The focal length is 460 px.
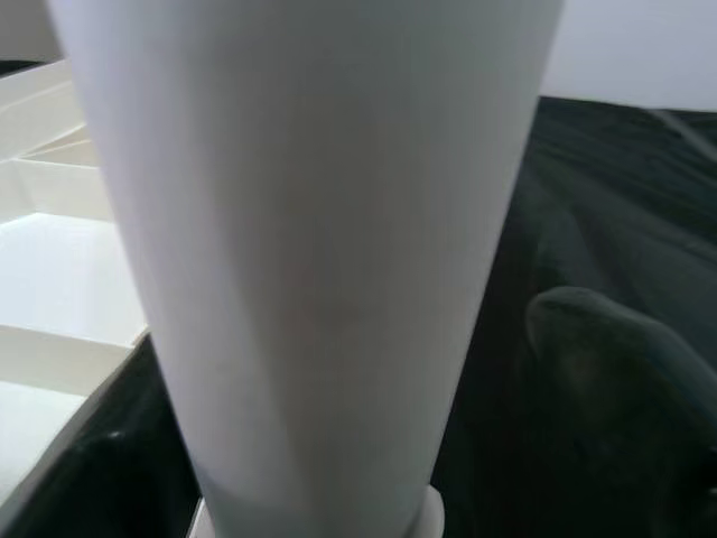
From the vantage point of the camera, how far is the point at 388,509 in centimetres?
6.5

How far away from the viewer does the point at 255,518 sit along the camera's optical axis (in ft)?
0.206

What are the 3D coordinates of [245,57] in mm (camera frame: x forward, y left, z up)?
(38, 9, 17)

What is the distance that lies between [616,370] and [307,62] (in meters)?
0.063

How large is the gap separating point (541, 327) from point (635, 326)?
0.71 inches

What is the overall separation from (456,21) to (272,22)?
16 mm

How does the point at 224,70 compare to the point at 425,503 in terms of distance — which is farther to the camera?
the point at 425,503

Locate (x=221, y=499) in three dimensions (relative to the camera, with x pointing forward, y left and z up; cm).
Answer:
(6.4, 1.9, -3.4)

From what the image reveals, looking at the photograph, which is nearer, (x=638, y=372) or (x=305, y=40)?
(x=305, y=40)

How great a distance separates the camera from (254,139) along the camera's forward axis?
4.2cm

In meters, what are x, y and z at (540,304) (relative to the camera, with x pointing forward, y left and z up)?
(0.092, -0.037, -0.009)

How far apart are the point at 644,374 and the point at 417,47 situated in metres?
0.056

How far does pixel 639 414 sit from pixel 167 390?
66 millimetres

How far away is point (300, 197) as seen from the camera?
0.145 ft

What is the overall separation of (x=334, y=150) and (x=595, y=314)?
2.33 inches

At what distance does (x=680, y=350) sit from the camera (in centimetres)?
6.4

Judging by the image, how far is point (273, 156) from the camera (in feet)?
0.139

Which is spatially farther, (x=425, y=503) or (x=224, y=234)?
(x=425, y=503)

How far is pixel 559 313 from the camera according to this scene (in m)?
0.083

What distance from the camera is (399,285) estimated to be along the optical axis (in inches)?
1.99

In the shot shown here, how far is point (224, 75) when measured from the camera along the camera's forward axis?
39 mm
